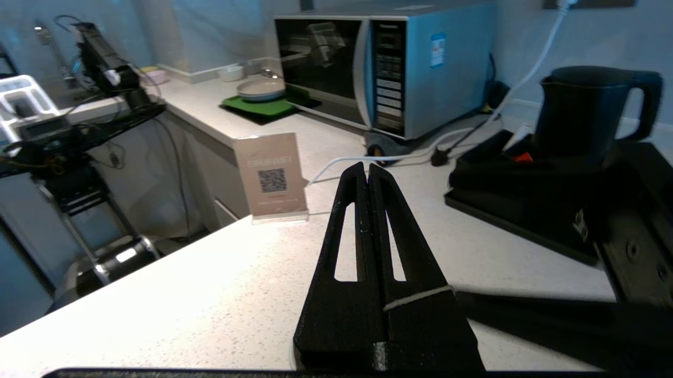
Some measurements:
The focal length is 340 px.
the QR card @ (271, 176) distance from lens ... 0.58 metres
the surface at (146, 81) or the black kettle @ (578, 115) in front ... The black kettle @ (578, 115)
camera depth of the surface at (213, 103) ... 1.26 metres
the surface at (499, 271) distance from lens ... 0.47 metres
the QR card @ (271, 176) to the surface at (265, 32) straight line ... 1.29 metres
the surface at (146, 81) distance from the surface at (58, 31) ... 0.55 metres
the surface at (265, 32) distance to camera ... 1.61 metres
